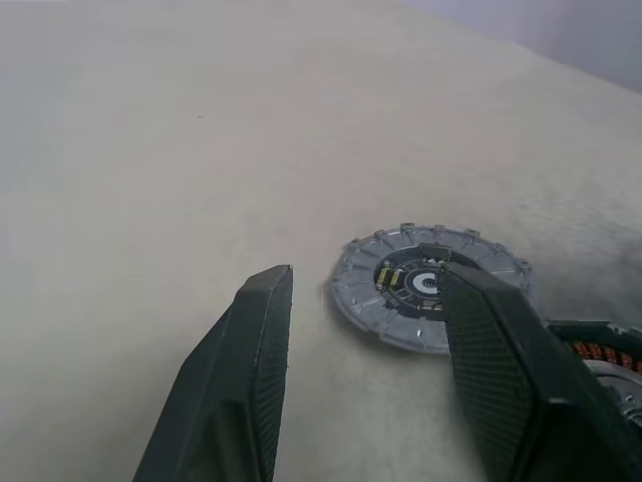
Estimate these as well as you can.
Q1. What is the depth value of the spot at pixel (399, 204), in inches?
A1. 9.0 inches

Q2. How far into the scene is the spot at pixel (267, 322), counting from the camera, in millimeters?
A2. 73 millimeters

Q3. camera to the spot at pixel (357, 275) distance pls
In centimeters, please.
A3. 16.7 centimeters

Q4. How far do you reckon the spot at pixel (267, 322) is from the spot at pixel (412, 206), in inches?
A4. 6.8 inches

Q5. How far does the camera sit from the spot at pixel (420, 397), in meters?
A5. 0.140 meters

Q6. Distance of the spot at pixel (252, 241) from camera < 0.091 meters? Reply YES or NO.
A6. NO

